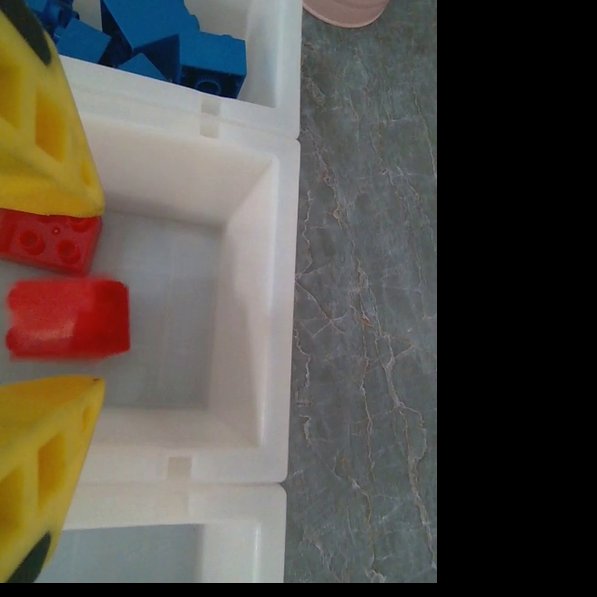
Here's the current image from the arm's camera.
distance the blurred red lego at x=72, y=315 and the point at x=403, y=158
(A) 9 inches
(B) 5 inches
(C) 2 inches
(A) 9 inches

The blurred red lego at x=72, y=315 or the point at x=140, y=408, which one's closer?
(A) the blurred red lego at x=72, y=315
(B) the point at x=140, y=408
(A) the blurred red lego at x=72, y=315

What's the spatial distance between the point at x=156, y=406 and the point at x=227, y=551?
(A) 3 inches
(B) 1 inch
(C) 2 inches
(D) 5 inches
(A) 3 inches

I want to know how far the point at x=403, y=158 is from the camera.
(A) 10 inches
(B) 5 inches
(A) 10 inches

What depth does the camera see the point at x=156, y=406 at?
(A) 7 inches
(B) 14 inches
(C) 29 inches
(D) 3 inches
(A) 7 inches

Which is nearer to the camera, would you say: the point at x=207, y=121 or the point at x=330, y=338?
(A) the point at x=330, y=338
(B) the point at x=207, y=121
(B) the point at x=207, y=121

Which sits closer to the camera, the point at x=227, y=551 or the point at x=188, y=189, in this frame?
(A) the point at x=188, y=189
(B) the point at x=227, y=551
(B) the point at x=227, y=551

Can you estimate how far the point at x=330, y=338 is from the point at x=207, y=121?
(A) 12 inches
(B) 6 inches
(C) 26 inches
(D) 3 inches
(B) 6 inches

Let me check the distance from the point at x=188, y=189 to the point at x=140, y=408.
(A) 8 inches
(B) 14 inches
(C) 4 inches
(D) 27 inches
(C) 4 inches

